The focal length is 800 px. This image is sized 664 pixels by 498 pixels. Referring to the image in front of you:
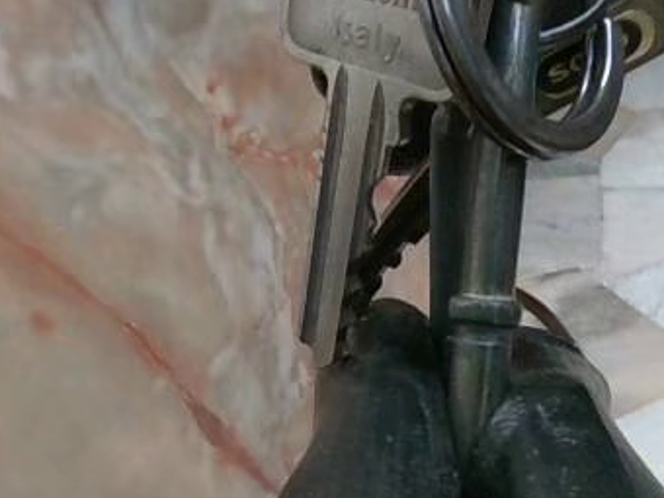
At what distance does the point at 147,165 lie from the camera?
0.445 m

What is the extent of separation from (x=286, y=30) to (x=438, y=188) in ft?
0.098

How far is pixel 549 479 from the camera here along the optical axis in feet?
0.201

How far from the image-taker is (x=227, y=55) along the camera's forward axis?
0.521 m

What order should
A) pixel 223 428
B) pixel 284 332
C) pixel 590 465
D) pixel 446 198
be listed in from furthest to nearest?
1. pixel 284 332
2. pixel 223 428
3. pixel 446 198
4. pixel 590 465

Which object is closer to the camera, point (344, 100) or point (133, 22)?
point (344, 100)

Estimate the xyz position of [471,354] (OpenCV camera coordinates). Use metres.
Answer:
(0.014, 0.010, 0.077)

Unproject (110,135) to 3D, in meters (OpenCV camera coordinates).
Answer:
(-0.113, -0.058, 0.421)

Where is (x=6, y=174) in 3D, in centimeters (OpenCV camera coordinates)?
(-14.3, -3.2, 36.2)

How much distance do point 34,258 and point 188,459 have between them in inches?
5.97

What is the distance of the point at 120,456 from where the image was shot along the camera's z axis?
40.8 centimetres

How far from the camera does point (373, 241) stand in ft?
0.318

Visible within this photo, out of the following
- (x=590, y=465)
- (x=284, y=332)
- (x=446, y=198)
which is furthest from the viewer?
(x=284, y=332)

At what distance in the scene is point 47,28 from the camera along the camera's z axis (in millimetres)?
391

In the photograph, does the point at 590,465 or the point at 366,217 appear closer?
the point at 590,465

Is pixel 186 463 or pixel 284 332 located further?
pixel 284 332

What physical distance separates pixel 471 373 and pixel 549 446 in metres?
0.013

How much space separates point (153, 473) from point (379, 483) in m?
0.393

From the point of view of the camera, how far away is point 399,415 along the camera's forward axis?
2.79 inches

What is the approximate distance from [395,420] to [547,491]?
1.5cm

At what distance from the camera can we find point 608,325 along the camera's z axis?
1.098 m

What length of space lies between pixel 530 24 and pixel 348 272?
0.113ft

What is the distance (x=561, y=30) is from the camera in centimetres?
9.2
